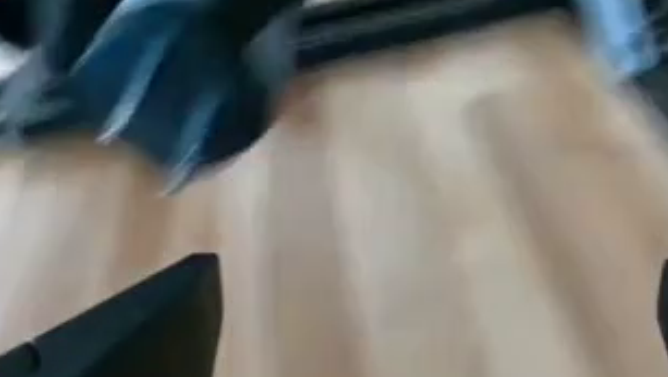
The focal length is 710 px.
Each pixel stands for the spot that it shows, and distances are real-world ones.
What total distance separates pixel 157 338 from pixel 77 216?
38.4cm

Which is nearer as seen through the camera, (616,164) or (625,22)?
(616,164)

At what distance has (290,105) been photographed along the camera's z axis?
49.2 centimetres

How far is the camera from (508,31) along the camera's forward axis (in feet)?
1.660

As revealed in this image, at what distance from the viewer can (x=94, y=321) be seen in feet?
0.277

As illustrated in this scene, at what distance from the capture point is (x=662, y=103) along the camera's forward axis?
0.400 metres

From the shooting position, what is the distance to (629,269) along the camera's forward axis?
1.024ft

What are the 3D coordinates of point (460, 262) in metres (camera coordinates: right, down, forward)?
(0.062, 0.036, 0.340)

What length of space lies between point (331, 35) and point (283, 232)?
0.623ft

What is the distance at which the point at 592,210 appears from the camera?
34.7 centimetres

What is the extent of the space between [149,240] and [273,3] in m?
0.302

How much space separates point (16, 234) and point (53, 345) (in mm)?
401

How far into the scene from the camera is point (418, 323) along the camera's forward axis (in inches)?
12.50

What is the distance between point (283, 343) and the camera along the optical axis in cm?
32.7

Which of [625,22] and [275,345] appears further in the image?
[625,22]

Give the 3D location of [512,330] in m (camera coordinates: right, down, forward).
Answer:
(0.078, 0.061, 0.302)

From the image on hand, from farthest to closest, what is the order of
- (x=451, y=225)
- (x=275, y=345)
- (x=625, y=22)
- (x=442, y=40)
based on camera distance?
(x=442, y=40)
(x=625, y=22)
(x=451, y=225)
(x=275, y=345)

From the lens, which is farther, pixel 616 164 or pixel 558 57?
pixel 558 57

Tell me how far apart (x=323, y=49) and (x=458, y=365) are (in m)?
0.294

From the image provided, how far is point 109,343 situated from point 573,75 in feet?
1.368

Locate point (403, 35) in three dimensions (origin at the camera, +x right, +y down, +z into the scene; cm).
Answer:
(5.3, -11.3, 52.1)

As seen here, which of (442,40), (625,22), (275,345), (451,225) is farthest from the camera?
(442,40)

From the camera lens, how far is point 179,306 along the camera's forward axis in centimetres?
9.1
